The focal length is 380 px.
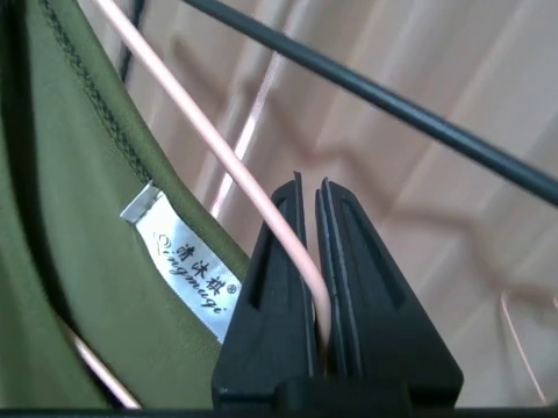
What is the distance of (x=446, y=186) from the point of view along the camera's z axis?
509 mm

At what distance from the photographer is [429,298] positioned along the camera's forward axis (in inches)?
22.74

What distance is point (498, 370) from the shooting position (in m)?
0.558

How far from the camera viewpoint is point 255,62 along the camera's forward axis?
23.39 inches

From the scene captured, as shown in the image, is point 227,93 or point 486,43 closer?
point 486,43

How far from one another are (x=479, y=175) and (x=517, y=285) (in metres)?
0.160

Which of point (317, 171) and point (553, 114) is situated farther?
point (317, 171)

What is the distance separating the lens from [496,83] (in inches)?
17.60

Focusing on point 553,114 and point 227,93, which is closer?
point 553,114

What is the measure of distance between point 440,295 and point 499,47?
0.346 metres

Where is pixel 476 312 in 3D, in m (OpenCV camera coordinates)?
(0.287, 0.152, 0.545)

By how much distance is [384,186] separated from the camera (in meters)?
0.553

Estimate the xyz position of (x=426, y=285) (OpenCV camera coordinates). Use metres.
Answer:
(0.224, 0.116, 0.573)

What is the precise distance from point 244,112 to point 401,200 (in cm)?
29.4

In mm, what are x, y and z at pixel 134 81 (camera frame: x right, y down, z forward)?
(-283, -250, 749)

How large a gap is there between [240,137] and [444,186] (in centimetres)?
34.0

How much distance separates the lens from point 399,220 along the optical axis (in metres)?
0.555

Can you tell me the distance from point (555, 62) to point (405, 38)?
169mm

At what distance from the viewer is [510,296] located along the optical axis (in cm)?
51.3

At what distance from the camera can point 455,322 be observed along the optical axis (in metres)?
0.567

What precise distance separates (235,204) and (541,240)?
1.643 ft
